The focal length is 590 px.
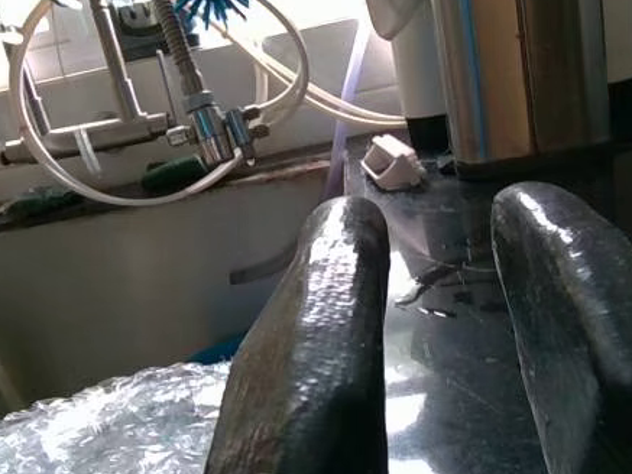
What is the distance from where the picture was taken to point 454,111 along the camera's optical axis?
373 millimetres

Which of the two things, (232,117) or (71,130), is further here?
(71,130)

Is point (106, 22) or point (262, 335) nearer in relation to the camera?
point (262, 335)

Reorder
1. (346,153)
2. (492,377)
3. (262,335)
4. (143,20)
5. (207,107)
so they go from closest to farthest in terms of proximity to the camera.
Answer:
(262,335) < (492,377) < (207,107) < (346,153) < (143,20)

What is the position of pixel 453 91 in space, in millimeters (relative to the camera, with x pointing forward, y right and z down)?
(369, 92, -97)

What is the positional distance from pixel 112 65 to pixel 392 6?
29.5 centimetres

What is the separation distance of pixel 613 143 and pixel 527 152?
0.069 m

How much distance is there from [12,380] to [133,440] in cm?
55.3

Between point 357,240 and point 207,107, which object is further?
point 207,107

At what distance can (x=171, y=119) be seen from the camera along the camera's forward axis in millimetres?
583

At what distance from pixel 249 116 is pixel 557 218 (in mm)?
372

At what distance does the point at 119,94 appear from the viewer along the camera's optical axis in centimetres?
57.6

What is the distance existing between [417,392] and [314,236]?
122 mm

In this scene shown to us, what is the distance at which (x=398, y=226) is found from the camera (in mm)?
333

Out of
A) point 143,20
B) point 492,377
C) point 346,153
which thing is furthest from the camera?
point 143,20

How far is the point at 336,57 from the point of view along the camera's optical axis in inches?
22.69

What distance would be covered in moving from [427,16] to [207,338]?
1.335 feet

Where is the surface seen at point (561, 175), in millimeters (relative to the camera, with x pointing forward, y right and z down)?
(341, 153, -38)

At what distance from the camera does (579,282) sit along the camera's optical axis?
6.3 centimetres

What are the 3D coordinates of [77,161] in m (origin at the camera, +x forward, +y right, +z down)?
(0.602, -0.245, -0.079)

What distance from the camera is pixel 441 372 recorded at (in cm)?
19.2

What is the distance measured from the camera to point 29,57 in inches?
23.21

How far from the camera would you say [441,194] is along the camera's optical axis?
0.363 m
